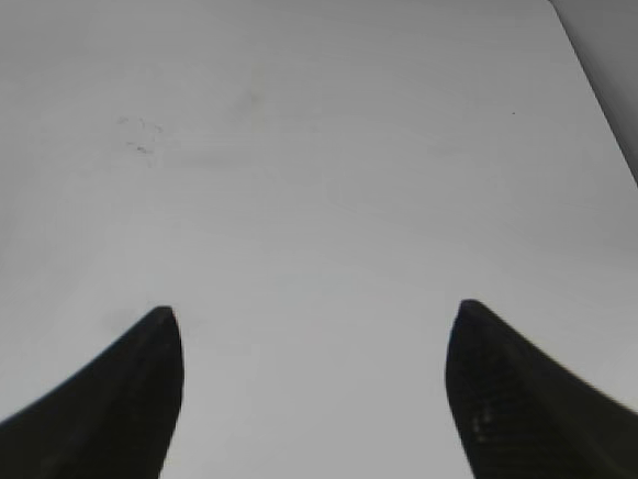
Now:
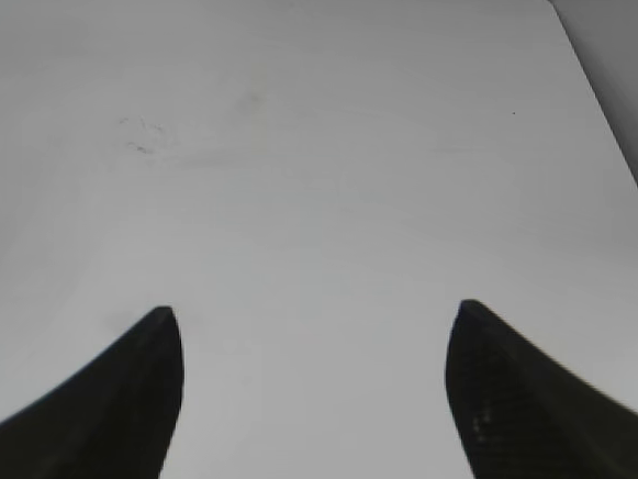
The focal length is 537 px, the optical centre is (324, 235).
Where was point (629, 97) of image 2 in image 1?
[629, 97]
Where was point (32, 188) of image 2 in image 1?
[31, 188]
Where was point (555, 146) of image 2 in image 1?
[554, 146]
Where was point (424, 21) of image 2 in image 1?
[424, 20]
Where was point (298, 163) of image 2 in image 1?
[297, 163]
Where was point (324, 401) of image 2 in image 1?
[323, 402]
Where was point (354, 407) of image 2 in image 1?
[353, 407]
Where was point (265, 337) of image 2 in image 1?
[264, 338]
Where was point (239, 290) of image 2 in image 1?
[239, 290]
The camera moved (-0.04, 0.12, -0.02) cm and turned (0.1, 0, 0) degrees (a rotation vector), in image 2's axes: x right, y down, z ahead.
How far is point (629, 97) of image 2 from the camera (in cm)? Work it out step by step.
Same point in image 1: (629, 97)
Lens distortion: small
With the camera's turn undone = (629, 97) rotated by (-0.1, 0, 0) degrees = (629, 98)
Shift in y = 98 - 97 = 1 px, too small to triangulate
Depth ≈ 49.6 cm
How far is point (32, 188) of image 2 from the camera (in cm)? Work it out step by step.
Same point in image 1: (31, 188)
Lens distortion: small
With the camera's turn undone = (31, 188) rotated by (-0.1, 0, 0) degrees = (31, 189)
Shift in x = 31 - 32 = -1 px, too small to triangulate
Depth ≈ 40.5 cm
